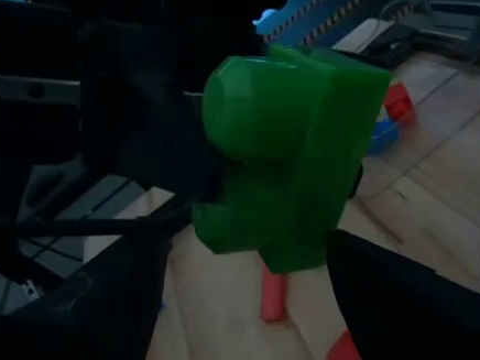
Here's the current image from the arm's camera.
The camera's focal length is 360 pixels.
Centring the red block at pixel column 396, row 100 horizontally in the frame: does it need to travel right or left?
left
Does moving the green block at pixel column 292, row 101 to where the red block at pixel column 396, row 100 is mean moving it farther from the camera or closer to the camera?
farther
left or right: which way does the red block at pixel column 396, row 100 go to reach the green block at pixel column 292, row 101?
left
